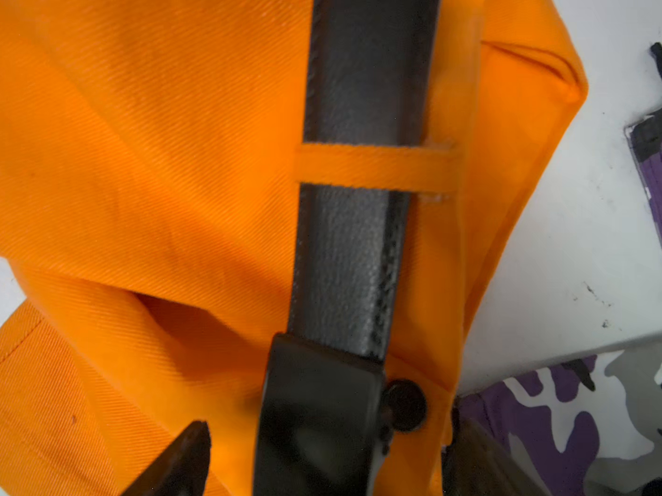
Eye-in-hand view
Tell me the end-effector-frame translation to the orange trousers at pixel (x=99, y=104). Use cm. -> left 6.1, up 8.4, forward 2.5
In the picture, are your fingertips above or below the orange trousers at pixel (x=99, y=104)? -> below
